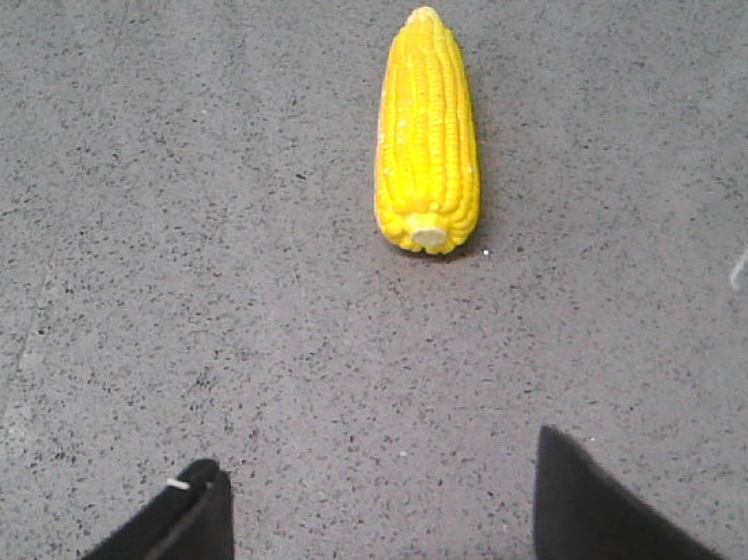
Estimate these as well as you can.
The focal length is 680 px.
What translation of the gripper, in its own frame, lands the fingertips on the corn at pixel x=427, y=132?
Answer:
2.1 centimeters right, 3.8 centimeters up and 24.8 centimeters forward
